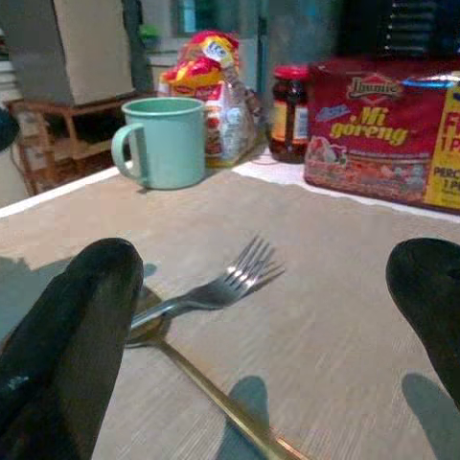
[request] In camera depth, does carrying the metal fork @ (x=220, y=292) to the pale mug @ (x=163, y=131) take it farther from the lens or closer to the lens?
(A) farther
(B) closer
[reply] (A) farther
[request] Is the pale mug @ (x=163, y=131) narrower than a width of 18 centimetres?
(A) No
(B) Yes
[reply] (B) Yes
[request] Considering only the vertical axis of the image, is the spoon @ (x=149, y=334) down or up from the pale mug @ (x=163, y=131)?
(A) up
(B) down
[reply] (B) down
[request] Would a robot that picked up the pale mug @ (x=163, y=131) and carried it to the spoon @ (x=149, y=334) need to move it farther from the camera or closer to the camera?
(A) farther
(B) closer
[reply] (B) closer
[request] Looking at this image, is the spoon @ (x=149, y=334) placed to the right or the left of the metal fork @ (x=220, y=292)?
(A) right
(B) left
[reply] (B) left
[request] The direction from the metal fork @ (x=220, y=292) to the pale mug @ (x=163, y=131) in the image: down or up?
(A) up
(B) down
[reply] (A) up
